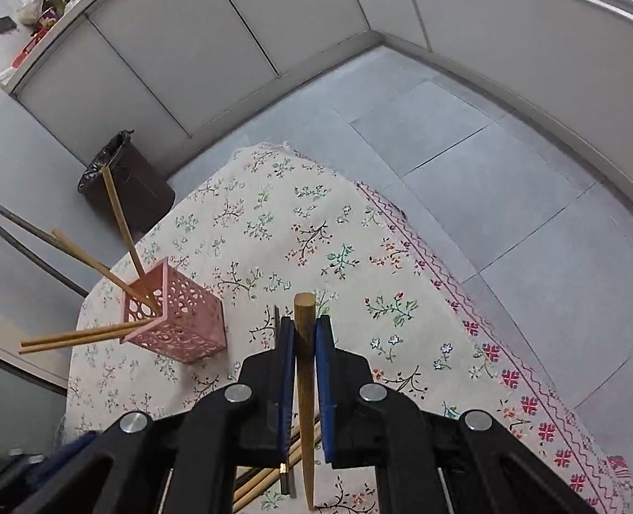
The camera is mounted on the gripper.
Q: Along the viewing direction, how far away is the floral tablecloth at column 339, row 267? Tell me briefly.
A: Approximately 357 millimeters.
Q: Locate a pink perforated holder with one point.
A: column 178, row 318
